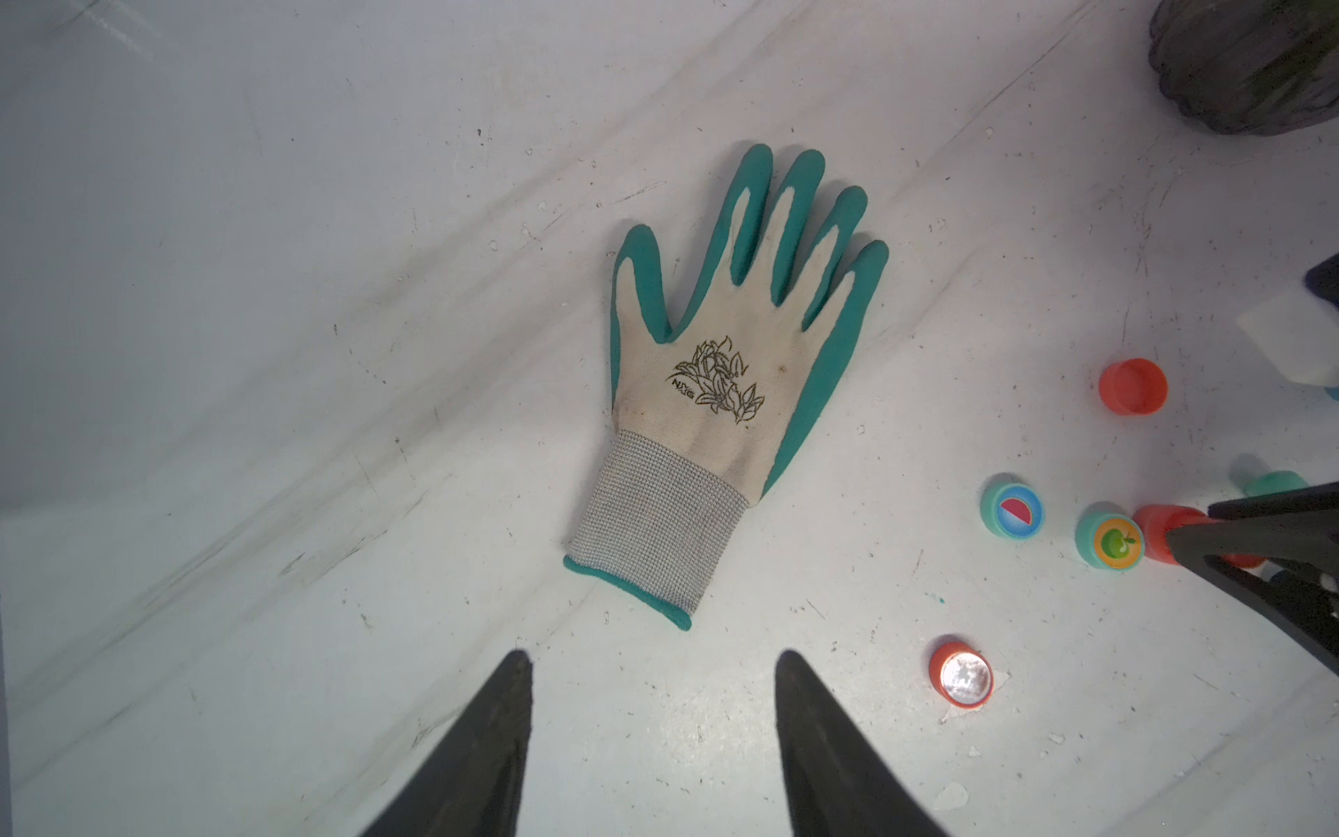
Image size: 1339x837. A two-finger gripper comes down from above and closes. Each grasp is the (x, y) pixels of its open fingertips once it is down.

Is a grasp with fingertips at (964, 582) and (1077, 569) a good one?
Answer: No

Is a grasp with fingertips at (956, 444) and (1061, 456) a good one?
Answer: No

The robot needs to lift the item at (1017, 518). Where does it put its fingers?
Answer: [[1002, 561], [1012, 460]]

